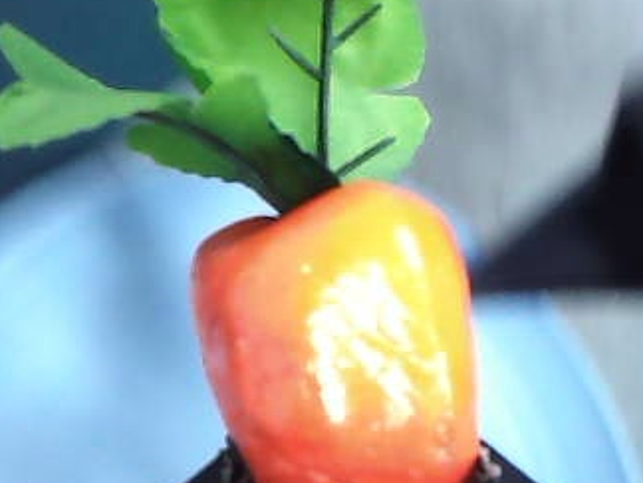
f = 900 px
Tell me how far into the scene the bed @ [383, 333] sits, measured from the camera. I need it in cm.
This photo doesn't show any bed.
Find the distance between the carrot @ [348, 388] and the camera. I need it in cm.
11 centimetres
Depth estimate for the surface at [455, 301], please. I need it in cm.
12 centimetres
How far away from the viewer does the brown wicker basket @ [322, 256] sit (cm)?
I can't see the brown wicker basket here.
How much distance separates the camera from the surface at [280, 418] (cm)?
11 centimetres
